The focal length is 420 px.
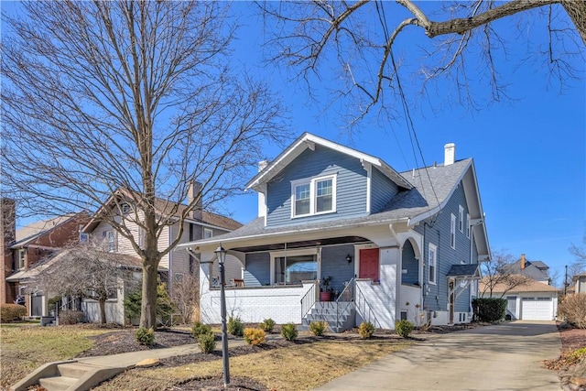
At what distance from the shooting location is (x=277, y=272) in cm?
1819

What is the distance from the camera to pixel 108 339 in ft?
36.2

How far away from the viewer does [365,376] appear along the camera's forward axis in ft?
24.1

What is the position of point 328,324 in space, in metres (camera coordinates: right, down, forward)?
(1.11, 4.06, 13.16)

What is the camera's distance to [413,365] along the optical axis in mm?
8086

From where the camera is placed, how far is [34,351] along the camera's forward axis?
32.9 feet

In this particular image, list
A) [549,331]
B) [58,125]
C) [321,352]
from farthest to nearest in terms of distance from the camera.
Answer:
[549,331], [58,125], [321,352]

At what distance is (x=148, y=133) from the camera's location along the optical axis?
11.9 m

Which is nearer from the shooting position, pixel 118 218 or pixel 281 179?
pixel 281 179

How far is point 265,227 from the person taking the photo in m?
17.8

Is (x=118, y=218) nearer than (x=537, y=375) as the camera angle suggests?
No

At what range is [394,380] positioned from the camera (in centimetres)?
702

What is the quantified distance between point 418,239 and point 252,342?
771 centimetres

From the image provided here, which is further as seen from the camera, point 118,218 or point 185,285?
point 118,218

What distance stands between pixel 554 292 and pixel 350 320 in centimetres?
3018

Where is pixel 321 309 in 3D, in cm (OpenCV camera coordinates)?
(96, 381, 1395)

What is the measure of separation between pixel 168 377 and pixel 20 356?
491 cm

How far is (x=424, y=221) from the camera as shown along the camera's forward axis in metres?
15.4

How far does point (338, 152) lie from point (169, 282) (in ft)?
46.0

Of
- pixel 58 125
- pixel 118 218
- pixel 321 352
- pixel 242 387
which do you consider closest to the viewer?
pixel 242 387

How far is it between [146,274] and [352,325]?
6.68 meters

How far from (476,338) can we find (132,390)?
954 centimetres

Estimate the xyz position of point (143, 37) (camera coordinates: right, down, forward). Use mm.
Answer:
(-4052, -4287, 11328)
